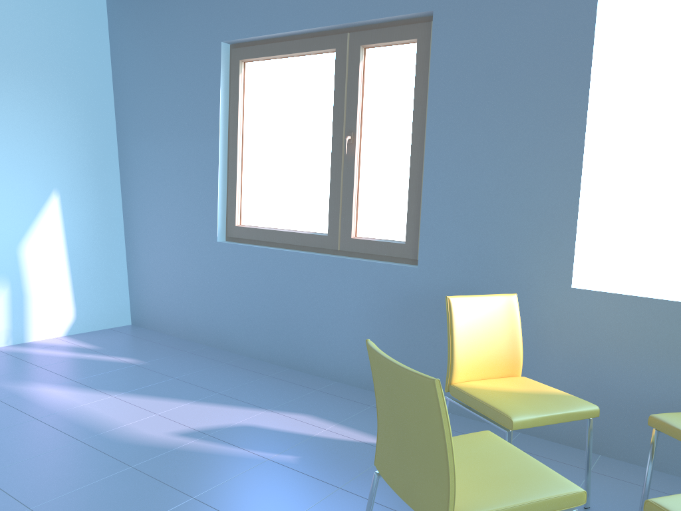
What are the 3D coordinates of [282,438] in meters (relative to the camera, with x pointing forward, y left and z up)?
(2.59, 0.26, -0.80)

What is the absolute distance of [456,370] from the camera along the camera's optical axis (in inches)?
89.6

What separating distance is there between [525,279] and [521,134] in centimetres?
66

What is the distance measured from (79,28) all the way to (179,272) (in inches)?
74.2

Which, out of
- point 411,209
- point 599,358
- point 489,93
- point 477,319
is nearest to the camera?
point 477,319

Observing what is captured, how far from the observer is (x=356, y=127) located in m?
3.24

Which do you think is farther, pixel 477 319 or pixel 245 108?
pixel 245 108

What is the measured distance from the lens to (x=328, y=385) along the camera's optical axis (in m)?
3.30

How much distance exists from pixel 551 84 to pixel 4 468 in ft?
8.85

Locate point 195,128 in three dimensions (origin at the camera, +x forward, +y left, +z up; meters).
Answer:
(3.90, 0.96, 0.84)

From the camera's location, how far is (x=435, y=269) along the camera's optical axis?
296 centimetres

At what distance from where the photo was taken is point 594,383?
2556 millimetres

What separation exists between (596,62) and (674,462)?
1.70m

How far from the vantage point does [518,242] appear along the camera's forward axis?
271 cm

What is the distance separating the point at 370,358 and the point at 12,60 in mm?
3483

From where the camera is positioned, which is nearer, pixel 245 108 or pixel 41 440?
pixel 41 440

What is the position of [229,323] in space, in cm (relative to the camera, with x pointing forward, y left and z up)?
(385, 73, -44)

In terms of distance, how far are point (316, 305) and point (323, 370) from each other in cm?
38

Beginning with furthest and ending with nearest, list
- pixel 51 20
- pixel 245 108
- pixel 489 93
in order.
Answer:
pixel 51 20 → pixel 245 108 → pixel 489 93

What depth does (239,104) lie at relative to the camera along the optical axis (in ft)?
12.3

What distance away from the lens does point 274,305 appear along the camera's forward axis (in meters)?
3.60

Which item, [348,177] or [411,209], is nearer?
[411,209]

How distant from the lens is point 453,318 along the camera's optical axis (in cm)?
228
